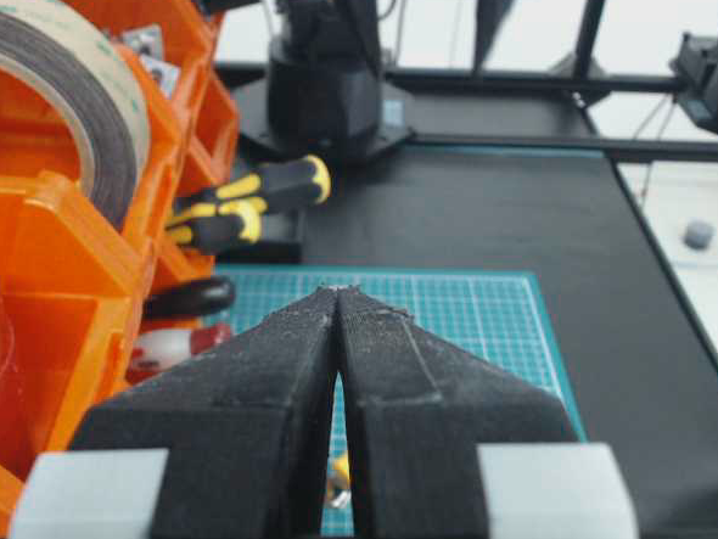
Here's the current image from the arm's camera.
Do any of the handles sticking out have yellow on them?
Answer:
Yes, some of the black handles have yellow parts.
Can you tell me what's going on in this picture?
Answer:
A robot gripper points over a dark work surface with a green gridded mat, beside orange bins holding a roll of tape and some hand tools.
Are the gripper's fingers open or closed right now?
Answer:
The gripper is closed, with its fingertips together.
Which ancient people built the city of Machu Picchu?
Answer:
The Inca
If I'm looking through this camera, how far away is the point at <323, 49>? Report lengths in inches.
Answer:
30.1 in
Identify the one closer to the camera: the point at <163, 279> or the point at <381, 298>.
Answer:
The point at <163, 279>
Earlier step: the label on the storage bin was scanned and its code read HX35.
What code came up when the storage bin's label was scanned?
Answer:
The code was HX35.
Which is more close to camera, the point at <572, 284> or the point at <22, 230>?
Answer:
The point at <22, 230>
